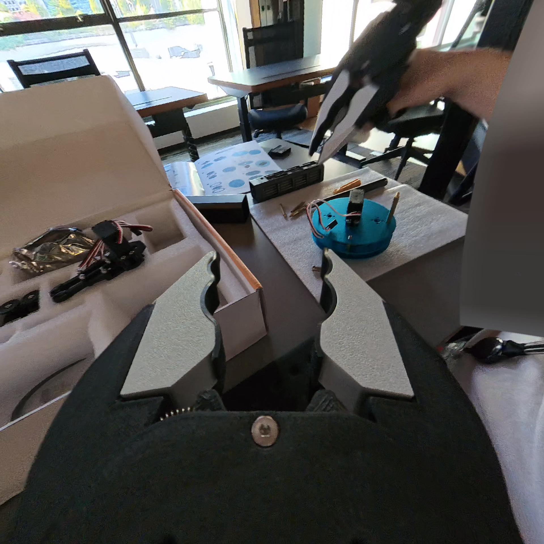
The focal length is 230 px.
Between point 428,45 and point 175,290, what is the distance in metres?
6.796

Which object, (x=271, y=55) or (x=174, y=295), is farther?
(x=271, y=55)

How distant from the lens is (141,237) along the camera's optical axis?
32.3 centimetres

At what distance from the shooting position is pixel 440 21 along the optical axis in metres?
4.178

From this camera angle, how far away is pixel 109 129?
0.485 metres

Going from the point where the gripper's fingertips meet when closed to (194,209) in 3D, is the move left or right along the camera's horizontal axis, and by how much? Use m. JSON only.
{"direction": "left", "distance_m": 0.113}

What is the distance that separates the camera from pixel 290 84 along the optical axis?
1387 mm

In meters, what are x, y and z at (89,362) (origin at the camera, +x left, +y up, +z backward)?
(0.211, -0.105, -0.264)

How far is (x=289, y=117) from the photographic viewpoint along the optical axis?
74.22 inches

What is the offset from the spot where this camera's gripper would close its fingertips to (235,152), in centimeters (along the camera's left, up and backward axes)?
(11.0, 34.8, -53.6)

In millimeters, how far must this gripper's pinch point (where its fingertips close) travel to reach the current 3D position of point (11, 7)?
3683

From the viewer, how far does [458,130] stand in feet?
2.185

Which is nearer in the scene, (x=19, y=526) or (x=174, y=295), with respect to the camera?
(x=19, y=526)

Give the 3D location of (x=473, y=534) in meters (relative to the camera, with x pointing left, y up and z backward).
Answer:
(-0.033, -0.043, -0.038)

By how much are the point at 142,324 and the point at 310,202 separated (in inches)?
16.90

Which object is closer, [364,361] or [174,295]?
[364,361]

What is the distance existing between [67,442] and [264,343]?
225 mm

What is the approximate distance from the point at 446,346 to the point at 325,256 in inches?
8.71

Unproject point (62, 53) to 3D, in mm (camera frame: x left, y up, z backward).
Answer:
(2074, 2167, -2260)

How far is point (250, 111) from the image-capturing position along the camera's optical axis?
202.7 cm

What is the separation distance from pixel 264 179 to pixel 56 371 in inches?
17.51

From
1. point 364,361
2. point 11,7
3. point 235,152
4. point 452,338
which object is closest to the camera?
point 364,361

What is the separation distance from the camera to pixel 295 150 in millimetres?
683

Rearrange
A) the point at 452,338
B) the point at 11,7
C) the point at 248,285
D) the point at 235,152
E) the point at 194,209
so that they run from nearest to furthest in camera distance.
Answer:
the point at 248,285, the point at 452,338, the point at 194,209, the point at 235,152, the point at 11,7

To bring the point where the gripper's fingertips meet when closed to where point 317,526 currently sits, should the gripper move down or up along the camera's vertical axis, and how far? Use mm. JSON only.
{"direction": "down", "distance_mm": 57}

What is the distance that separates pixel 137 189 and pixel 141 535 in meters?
0.445

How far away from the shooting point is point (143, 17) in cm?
240.0
